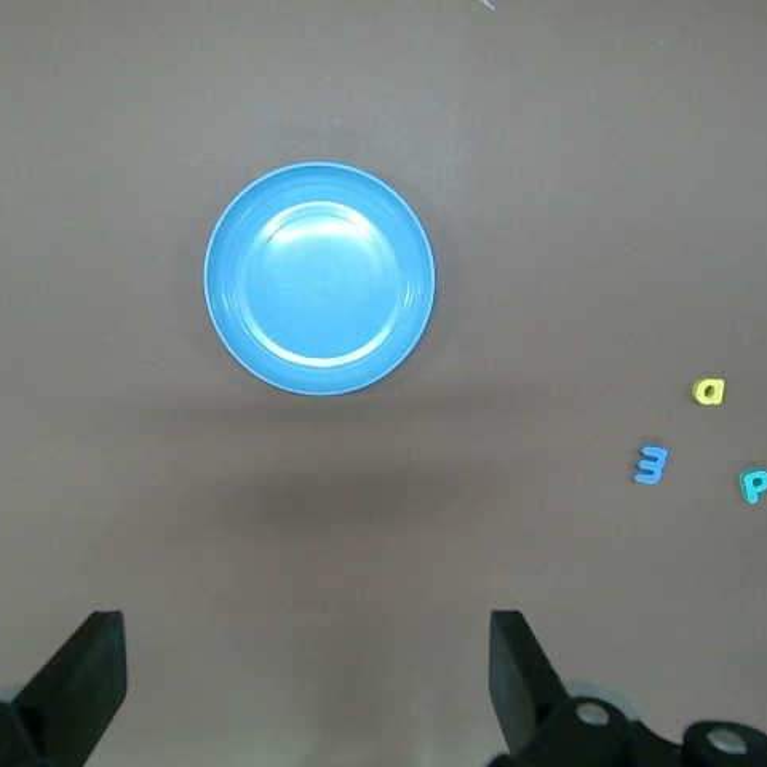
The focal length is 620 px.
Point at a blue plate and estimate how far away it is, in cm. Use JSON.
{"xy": [320, 272], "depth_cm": 54.6}
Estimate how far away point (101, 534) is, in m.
0.597
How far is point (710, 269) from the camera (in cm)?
55.5
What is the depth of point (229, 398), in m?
0.574
